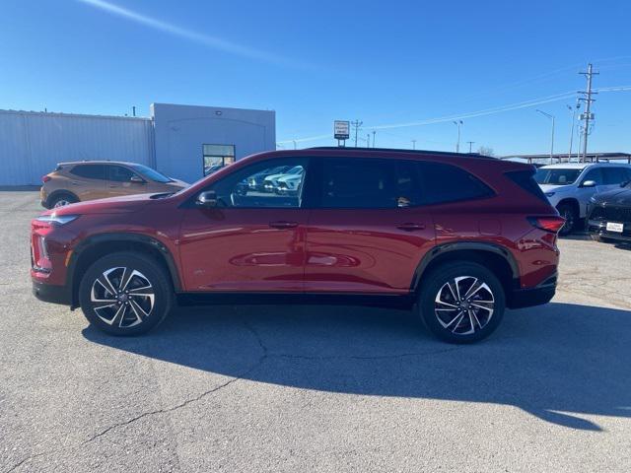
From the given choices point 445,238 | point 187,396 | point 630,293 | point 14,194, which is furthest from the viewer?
point 14,194

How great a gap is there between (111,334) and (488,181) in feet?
12.9

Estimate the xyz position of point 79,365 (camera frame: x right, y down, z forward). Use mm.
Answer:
(-1955, 1065, 3594)

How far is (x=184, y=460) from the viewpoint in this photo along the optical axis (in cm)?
249

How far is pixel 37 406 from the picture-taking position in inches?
118

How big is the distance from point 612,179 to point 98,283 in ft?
43.0

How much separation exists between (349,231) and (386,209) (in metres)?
0.42

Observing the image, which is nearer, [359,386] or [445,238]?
[359,386]

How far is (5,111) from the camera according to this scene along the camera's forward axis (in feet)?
89.1

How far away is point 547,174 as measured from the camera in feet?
40.6

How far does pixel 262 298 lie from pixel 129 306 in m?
1.26

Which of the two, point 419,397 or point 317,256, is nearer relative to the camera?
point 419,397

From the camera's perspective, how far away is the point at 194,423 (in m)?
2.86

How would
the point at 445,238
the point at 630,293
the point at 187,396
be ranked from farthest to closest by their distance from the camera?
the point at 630,293 > the point at 445,238 > the point at 187,396

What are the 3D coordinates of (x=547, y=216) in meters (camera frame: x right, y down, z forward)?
(2.22, -0.19, 4.14)

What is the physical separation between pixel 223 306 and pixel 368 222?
217 cm

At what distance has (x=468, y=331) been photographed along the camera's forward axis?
166 inches

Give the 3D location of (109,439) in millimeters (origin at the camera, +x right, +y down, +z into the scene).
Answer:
(-1260, 1242, 2662)

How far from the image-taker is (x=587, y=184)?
1090cm

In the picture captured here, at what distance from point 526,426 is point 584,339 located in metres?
2.04

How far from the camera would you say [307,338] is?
425 centimetres

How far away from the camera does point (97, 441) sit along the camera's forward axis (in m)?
2.63

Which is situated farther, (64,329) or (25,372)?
(64,329)
